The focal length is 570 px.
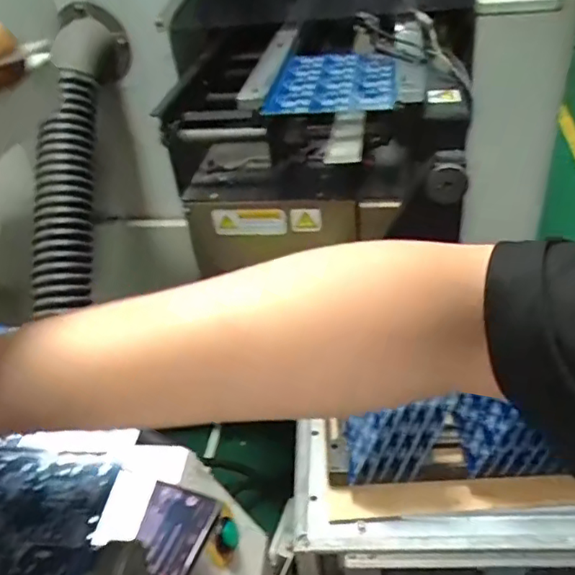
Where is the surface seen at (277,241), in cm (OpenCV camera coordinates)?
(-1.4, -6.5, 81.0)

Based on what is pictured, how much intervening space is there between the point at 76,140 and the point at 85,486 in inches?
24.28

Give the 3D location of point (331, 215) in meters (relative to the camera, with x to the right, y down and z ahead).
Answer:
(0.059, -0.095, 0.755)

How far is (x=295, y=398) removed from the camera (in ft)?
0.865

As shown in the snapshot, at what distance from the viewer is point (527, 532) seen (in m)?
0.580

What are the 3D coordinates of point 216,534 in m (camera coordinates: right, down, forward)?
(-0.065, 0.224, 0.519)

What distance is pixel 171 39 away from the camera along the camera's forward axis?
0.843 meters

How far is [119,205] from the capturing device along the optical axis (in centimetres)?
109.8

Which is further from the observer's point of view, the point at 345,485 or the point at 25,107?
the point at 345,485

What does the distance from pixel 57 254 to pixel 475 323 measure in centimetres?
62.2

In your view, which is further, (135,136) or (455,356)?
(135,136)

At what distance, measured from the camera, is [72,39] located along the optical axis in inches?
32.64

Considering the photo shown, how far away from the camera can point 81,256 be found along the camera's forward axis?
2.436 ft

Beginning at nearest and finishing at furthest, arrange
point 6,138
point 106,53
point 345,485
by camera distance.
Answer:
point 6,138
point 345,485
point 106,53

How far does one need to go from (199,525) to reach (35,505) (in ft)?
0.658

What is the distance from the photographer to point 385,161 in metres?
0.790

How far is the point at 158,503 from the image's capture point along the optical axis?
469mm

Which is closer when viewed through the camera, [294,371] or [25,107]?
[25,107]

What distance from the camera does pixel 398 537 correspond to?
59.2 centimetres

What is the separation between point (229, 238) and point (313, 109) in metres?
0.273

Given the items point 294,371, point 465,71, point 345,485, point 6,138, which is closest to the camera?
point 6,138

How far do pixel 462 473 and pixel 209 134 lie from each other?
20.92 inches

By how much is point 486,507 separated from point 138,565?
44.2cm
